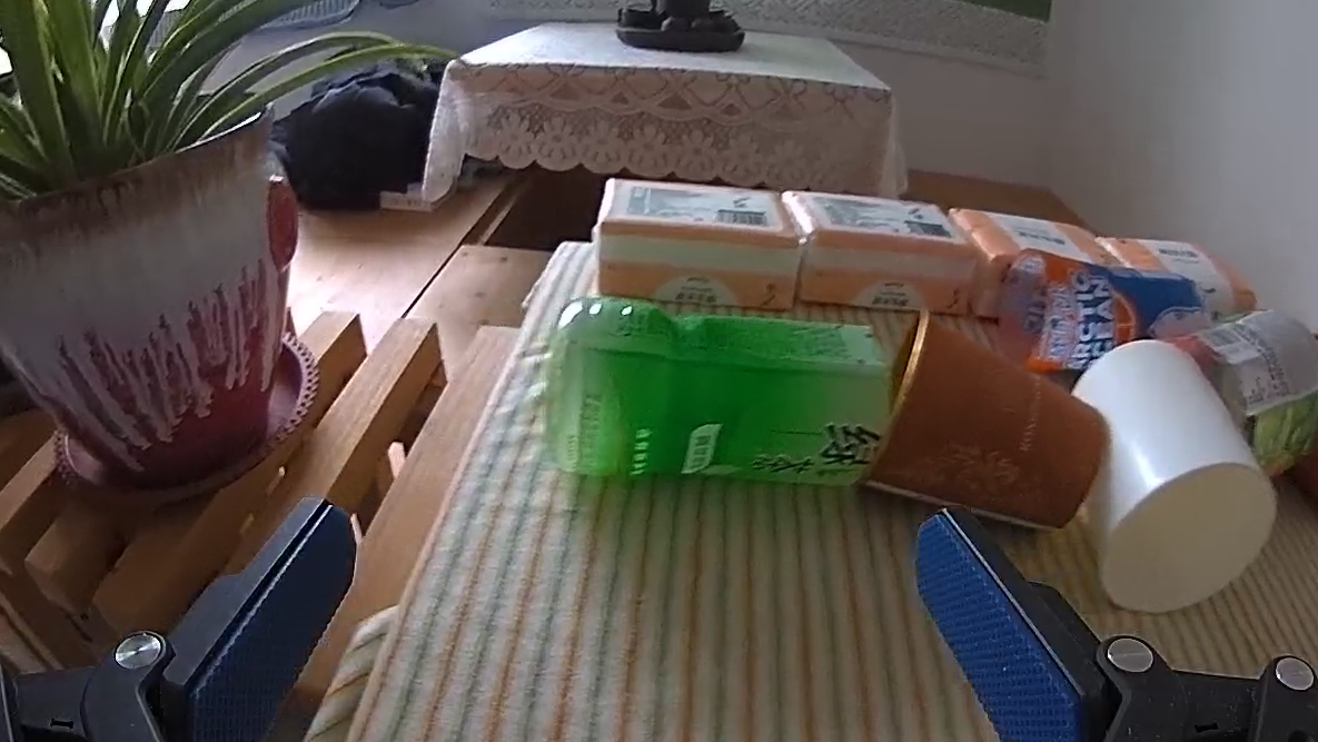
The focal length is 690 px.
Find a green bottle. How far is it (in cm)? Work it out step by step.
Position in the image: (647, 395)
Edges: (545, 383), (890, 406)
Size in the image = √((890 − 545)² + (406 − 383)²) = 346 px
True size ≈ 11.9 cm
Distance from the camera = focal length × true size ÷ size in the image = 690 × 11.9 ÷ 346 = 23.7 cm
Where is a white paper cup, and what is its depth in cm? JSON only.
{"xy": [1179, 510], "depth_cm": 16.7}
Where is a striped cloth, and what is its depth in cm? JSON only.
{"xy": [679, 726], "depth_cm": 16.7}
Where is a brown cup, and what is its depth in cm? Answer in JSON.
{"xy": [988, 435], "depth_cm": 21.0}
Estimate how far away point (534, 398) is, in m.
0.301
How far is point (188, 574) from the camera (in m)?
0.219
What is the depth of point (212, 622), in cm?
6.8
